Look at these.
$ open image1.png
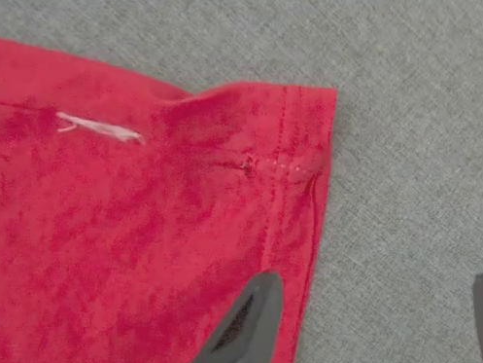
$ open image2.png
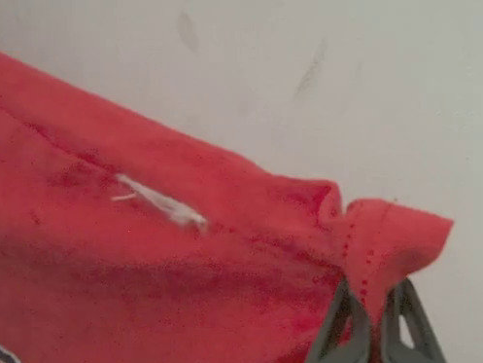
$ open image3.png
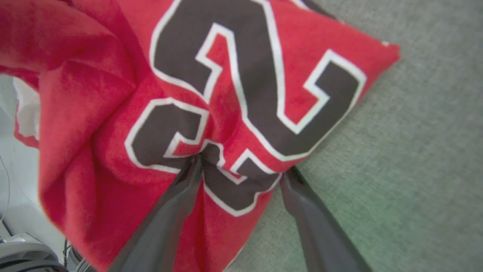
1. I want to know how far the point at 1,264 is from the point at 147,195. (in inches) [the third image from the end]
Approximately 2.1 inches.
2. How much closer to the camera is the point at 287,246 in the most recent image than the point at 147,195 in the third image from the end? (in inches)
3.3 inches.
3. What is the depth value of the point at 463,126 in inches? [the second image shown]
Approximately 6.4 inches.
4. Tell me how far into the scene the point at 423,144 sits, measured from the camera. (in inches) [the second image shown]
Approximately 6.8 inches.
